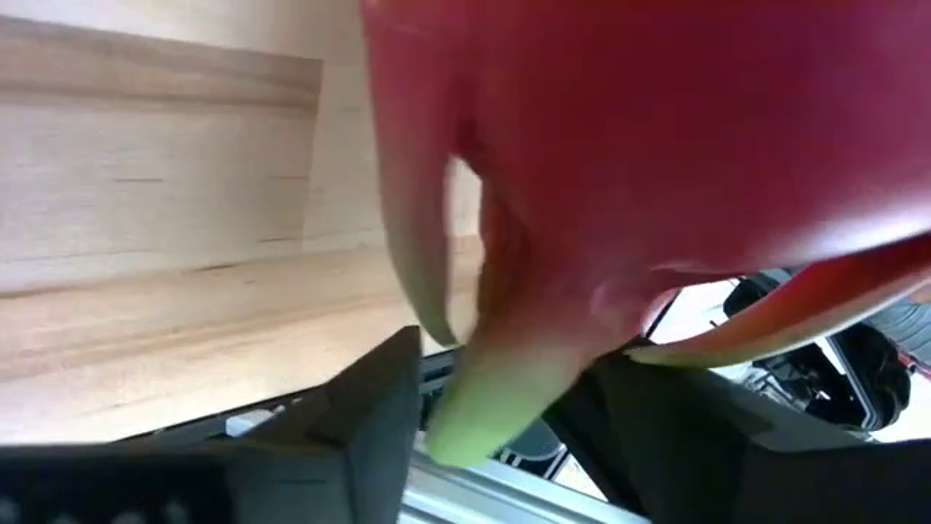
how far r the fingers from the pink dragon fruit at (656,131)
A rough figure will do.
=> ~6 cm
